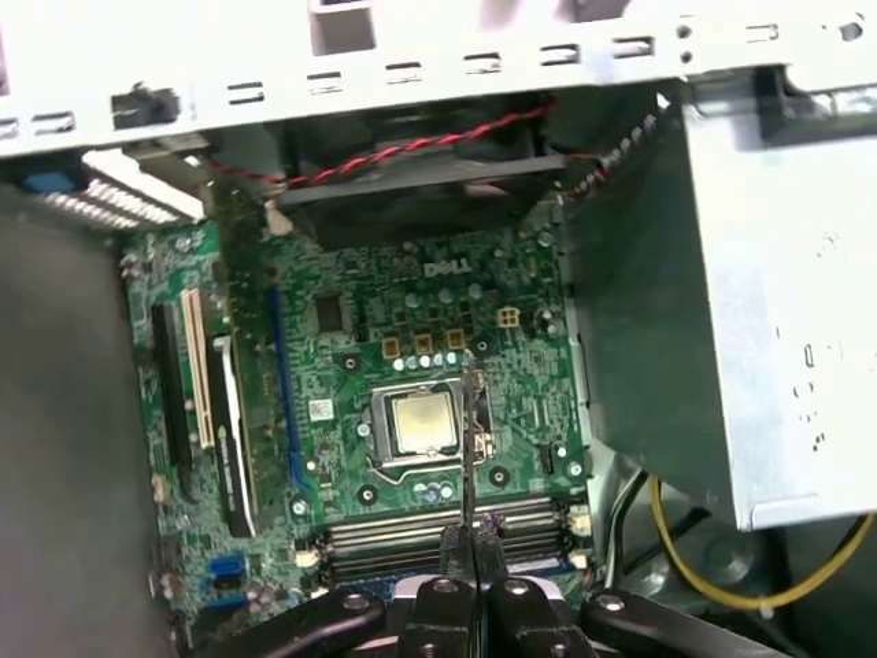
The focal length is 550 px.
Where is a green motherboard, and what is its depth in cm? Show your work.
Location: (306, 369)
Opposite edges: (145, 420), (576, 376)
Size in pixels = √((576 - 145)² + (420 - 376)²) = 433 px
Real size ≈ 24.6 cm
Depth = focal length · real size / size in pixels = 550 · 24.6 / 433 = 31.2 cm
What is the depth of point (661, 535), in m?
0.278
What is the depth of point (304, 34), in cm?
32.0
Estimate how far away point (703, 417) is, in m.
0.182
